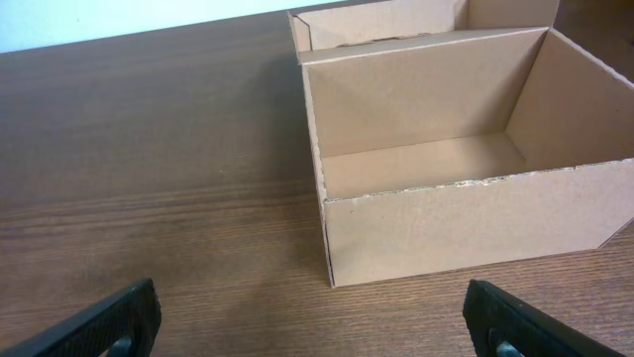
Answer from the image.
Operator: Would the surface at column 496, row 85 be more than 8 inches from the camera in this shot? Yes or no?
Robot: yes
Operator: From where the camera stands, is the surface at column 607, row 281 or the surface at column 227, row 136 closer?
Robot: Should be the surface at column 607, row 281.
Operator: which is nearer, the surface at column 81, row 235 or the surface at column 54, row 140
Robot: The surface at column 81, row 235 sits closer.
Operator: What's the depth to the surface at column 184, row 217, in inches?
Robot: The depth is 11.2 inches.
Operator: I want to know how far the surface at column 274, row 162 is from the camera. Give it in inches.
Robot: About 12.6 inches from the camera.
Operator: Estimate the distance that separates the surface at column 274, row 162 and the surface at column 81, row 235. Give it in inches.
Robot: They're about 7.3 inches apart.
